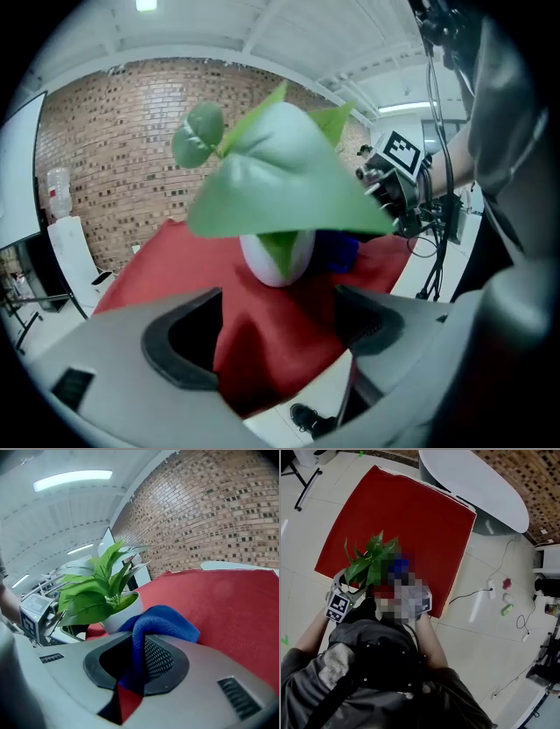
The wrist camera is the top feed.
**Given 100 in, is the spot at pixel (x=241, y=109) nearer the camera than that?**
yes

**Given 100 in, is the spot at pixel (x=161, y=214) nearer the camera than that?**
yes

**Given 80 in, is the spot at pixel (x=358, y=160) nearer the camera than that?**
no

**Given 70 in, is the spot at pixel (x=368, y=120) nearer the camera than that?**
no

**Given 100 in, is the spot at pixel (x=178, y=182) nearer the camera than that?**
yes

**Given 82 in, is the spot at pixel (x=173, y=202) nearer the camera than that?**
yes

